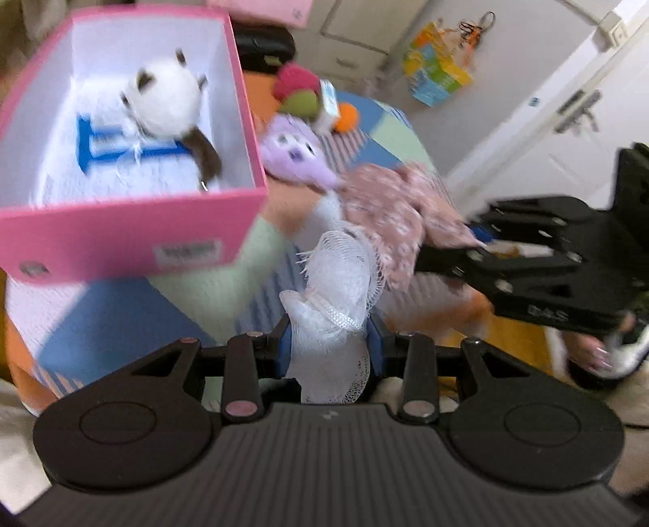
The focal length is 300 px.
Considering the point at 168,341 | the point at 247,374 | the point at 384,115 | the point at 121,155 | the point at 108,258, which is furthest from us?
the point at 384,115

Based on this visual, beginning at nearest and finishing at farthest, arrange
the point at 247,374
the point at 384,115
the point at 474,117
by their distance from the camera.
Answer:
1. the point at 247,374
2. the point at 384,115
3. the point at 474,117

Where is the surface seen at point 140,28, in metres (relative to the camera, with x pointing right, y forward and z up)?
(-0.222, 0.230, 0.262)

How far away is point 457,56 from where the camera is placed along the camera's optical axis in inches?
30.57

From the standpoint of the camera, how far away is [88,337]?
171mm

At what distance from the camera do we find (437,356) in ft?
0.302

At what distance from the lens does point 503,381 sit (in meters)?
0.064

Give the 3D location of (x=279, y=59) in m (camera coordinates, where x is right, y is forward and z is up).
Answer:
(-0.152, 0.796, 0.591)

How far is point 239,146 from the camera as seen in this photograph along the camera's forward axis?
0.694ft

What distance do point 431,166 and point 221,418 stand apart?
51.9 centimetres

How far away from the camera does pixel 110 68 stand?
257mm

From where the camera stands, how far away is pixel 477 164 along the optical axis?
0.897 meters

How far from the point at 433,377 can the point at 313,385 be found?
0.079 m

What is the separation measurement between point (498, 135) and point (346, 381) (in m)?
0.915

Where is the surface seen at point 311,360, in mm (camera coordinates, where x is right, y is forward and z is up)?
(-8, 134, -51)

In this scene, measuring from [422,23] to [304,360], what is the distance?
52.59 inches

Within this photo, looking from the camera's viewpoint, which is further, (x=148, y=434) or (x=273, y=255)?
(x=273, y=255)

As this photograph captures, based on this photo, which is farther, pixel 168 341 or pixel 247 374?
pixel 168 341

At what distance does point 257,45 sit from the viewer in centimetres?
73.1

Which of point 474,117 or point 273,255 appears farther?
point 474,117

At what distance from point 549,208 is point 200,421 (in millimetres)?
235

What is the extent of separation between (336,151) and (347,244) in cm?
28.0

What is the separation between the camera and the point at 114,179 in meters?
0.232
